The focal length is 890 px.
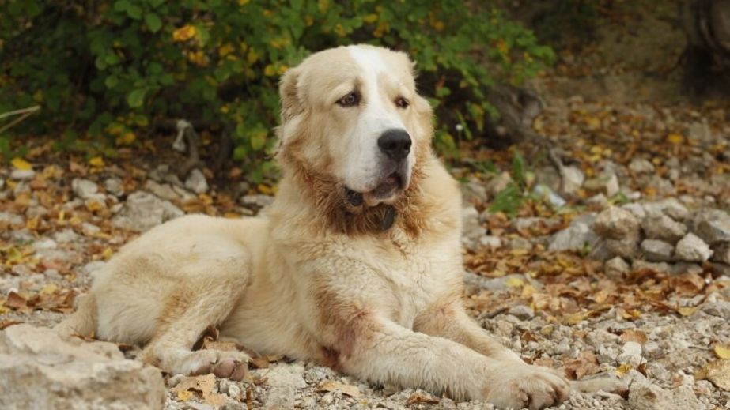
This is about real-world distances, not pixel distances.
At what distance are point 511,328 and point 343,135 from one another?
1346 millimetres

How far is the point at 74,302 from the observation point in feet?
17.1

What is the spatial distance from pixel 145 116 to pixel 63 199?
1253 millimetres

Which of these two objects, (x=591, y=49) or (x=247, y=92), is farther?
(x=591, y=49)

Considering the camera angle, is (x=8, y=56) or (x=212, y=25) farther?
(x=8, y=56)

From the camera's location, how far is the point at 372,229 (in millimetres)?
4094

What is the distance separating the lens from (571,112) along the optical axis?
433 inches

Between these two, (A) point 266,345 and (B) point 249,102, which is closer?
(A) point 266,345

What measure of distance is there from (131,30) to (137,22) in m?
0.28

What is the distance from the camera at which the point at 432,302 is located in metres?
4.10

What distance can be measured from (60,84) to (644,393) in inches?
249

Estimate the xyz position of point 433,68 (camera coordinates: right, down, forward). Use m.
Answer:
(0.56, -1.12, 7.23)

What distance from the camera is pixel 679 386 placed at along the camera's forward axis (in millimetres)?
3551

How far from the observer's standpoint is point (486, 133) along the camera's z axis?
31.6 feet

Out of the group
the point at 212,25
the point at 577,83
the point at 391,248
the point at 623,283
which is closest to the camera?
the point at 391,248

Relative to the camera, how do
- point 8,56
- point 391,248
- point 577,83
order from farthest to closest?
point 577,83, point 8,56, point 391,248

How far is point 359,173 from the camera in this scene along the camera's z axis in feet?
12.8

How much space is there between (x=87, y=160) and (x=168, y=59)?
1225 mm

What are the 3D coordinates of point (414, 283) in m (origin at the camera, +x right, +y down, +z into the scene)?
(0.22, 0.36, 4.05)

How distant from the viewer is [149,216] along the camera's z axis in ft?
23.8

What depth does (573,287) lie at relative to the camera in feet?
18.2

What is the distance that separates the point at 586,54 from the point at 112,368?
1182 cm

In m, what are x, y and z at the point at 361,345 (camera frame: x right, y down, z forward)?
(-0.02, 0.60, 3.77)
